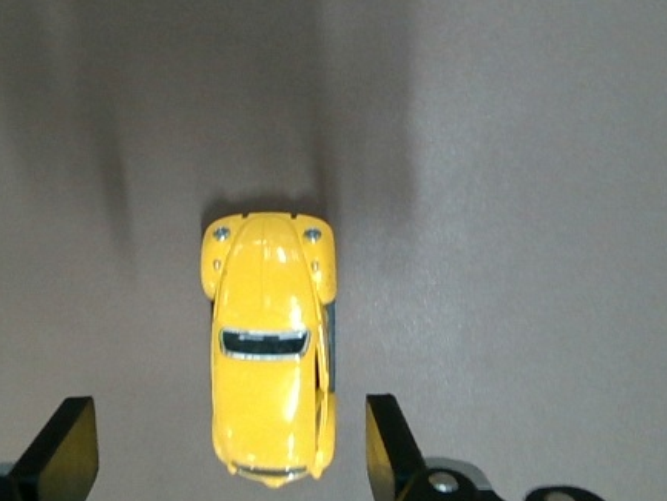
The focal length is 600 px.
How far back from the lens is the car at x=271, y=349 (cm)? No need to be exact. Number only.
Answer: 18
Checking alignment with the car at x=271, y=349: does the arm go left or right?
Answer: right
